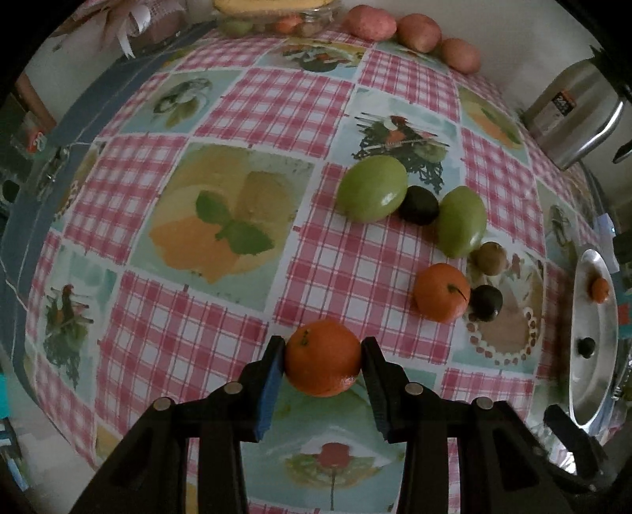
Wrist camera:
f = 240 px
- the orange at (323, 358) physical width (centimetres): 4
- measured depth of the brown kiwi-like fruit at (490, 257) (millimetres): 149
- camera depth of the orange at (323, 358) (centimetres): 10
